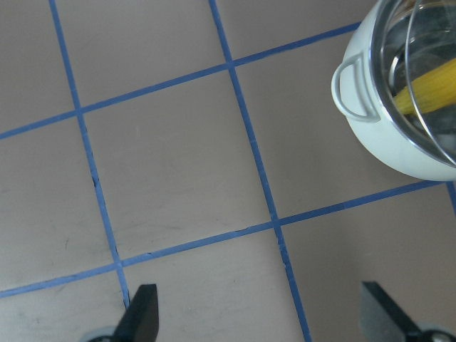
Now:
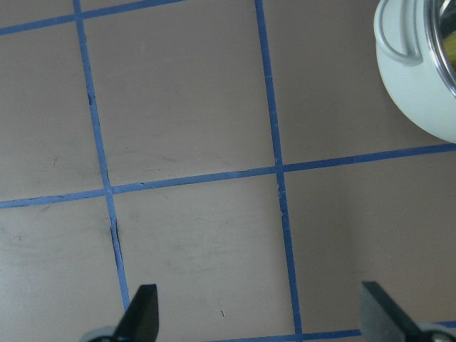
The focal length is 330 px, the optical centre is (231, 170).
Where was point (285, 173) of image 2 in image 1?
[282, 226]
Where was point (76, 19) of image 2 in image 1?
[77, 114]
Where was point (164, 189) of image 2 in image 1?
[171, 256]
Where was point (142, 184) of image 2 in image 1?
[149, 254]
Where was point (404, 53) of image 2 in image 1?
[364, 114]
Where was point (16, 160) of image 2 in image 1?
[31, 246]
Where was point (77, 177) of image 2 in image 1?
[88, 255]
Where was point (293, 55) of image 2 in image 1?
[273, 120]
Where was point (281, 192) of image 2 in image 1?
[280, 245]
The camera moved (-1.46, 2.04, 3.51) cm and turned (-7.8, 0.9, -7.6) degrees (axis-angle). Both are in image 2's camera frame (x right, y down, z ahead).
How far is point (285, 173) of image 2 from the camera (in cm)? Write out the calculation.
Same point in image 1: (282, 226)
Lens distortion: small
Corrected for the turn = (282, 226) rotated by (7.8, -0.9, 7.6) degrees = (271, 186)
Shift in x = 271 - 285 = -14 px
Pixels from centre = 271 - 231 = 40 px
Depth = (focal length * move right - pixels from centre * move ahead) / shift = (330 * (-1.46) - 40 * 3.51) / (-14) = (-481.8 - 140.4) / (-14) = -622.2 / (-14) = 44.4 cm
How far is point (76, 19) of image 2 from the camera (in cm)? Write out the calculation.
Same point in image 1: (77, 114)
Lens distortion: small
Corrected for the turn = (77, 114) rotated by (7.8, -0.9, 7.6) degrees = (77, 44)
Shift in y = 44 - 19 = 25 px
Pixels from centre = 44 - 170 = -126 px
Depth = (focal length * move down - pixels from centre * move ahead) / shift = (330 * 2.04 - (-126) * 3.51) / 25 = (673.2 - (-442.26)) / 25 = 1115.46 / 25 = 44.6 cm
